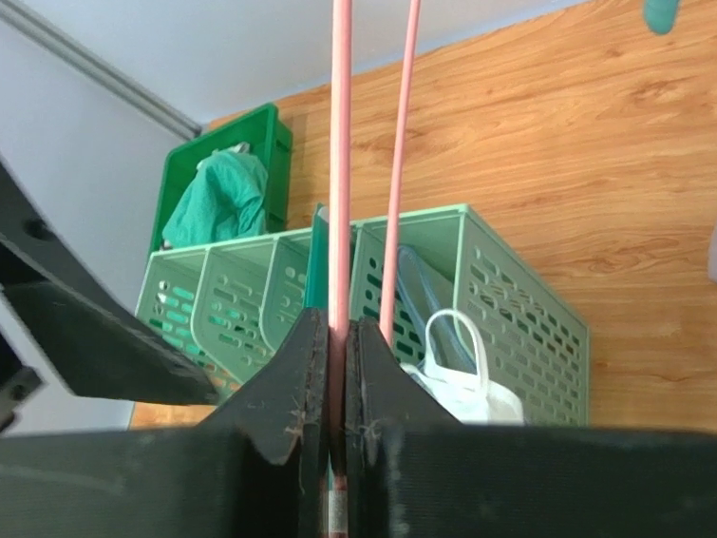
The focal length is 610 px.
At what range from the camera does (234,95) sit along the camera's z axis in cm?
104.2

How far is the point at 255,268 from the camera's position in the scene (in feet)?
1.81

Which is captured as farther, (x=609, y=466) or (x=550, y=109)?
(x=550, y=109)

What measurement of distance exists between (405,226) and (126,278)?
0.75 m

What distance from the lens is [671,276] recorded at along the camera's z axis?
56.9cm

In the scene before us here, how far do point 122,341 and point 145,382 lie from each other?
0.02 m

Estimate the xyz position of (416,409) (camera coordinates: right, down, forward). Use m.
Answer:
(0.008, 0.020, 0.086)

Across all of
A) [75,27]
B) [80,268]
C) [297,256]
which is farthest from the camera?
[75,27]

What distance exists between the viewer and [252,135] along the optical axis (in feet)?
3.20

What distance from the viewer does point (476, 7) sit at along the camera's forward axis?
0.78 metres

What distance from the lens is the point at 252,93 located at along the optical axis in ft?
3.37

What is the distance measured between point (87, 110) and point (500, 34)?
673 mm

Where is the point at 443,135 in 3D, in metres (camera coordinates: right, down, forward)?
(0.109, -0.172, 0.785)

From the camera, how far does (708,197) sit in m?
0.57

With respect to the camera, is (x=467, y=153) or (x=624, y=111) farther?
(x=467, y=153)

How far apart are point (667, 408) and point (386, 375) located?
0.52 metres

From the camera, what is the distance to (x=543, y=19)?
0.76 m

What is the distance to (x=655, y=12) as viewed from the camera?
0.667 feet

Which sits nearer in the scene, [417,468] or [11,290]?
[417,468]

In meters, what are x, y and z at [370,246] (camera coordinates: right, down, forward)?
(0.009, -0.016, 0.442)

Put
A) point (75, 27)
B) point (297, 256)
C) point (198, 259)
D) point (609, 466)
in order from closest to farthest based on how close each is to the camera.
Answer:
point (609, 466)
point (297, 256)
point (198, 259)
point (75, 27)

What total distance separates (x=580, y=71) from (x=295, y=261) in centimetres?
43.2

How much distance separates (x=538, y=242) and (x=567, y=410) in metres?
0.20
